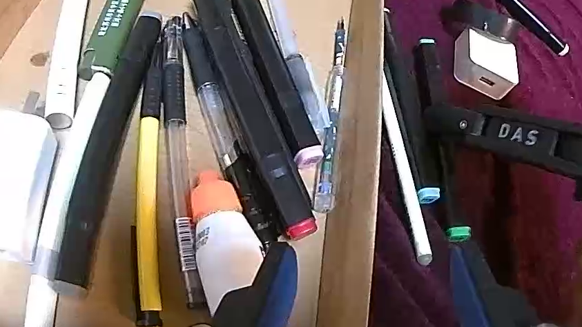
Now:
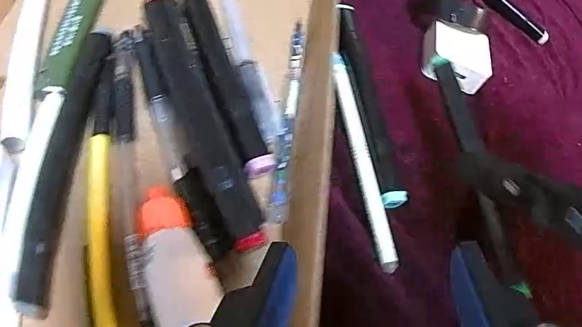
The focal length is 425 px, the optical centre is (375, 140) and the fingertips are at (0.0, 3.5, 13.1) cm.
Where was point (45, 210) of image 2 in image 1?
[90, 189]
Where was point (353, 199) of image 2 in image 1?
[391, 193]
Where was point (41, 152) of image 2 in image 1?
[87, 131]
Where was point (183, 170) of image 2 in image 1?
[234, 156]
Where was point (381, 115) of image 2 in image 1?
[415, 115]
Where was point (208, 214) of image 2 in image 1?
[259, 200]
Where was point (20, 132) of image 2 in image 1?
[66, 109]
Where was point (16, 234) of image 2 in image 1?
[58, 211]
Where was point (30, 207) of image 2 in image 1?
[73, 185]
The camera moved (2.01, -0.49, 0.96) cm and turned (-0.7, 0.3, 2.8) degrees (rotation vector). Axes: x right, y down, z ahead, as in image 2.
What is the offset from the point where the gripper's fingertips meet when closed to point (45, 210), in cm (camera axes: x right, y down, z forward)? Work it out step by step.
Same point in image 1: (90, 189)
Lens distortion: too large to triangulate
Depth by eye ~ 13.3 cm
Right of the camera ~ -13.4 cm
Down from the camera ~ 2.9 cm
Offset = (right, down, depth) - fingertips = (-13.4, 2.9, 13.3) - (0.0, 3.5, 13.1) = (-13.4, -0.6, 0.2) cm
If I closed now, would that point be between the fingertips? no
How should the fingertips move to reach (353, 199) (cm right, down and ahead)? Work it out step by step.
Same point in image 1: (391, 193)
Lens distortion: small
Without the rotation = (391, 193) rotated by (0.7, -0.3, -2.8) degrees = (391, 187)
Disparity in x = 391 - 353 = 38 px
Pixels from centre = 391 - 375 = 16 px
Depth = (focal length * move right - pixels from centre * move ahead) / disparity = (425 * 2.01 - 16 * 0.96) / 38 = (854.25 - 15.36) / 38 = 838.89 / 38 = 22.1 cm
Right of the camera = (x - centre x) * depth / focal length = (353 - 375) * 22.1 / 425 = -1.1 cm
Down from the camera = (y - centre y) * depth / focal length = (199 - 140) * 22.1 / 425 = 3.1 cm
Offset = (right, down, depth) - fingertips = (-1.1, 3.1, 22.1) - (0.0, 3.5, 13.1) = (-1.1, -0.4, 9.0) cm
If I closed now, would that point be between the fingertips? no
